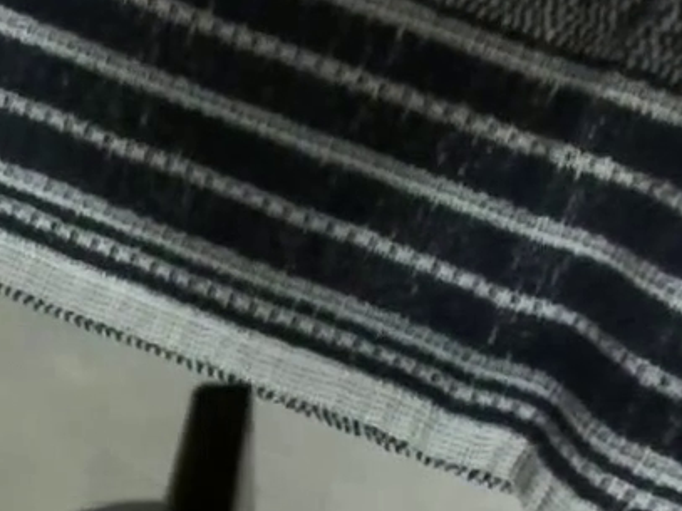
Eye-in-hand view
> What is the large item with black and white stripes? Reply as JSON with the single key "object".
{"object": "cloth"}
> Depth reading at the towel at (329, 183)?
~13.5 in.
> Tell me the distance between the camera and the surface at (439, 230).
~13.3 in.
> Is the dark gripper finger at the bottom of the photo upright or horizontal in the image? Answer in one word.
Upright
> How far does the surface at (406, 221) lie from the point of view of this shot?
~13.4 in.
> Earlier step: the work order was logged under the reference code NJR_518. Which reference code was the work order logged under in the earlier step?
NJR_518
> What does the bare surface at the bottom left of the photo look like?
Plain, pale greyish-beige surface
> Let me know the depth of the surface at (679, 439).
~13.2 in.
